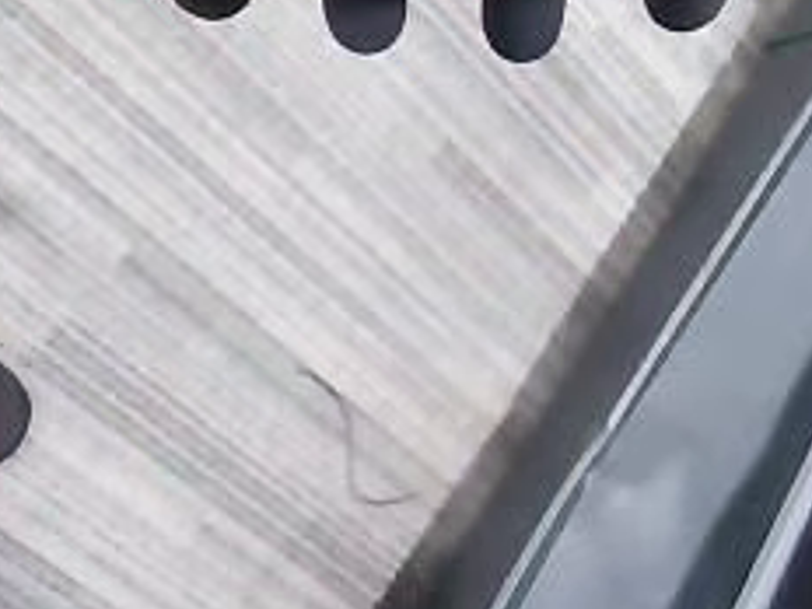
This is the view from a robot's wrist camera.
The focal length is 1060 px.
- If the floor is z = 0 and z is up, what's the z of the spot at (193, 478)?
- 0.0 cm
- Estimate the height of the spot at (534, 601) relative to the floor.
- 12.8 cm
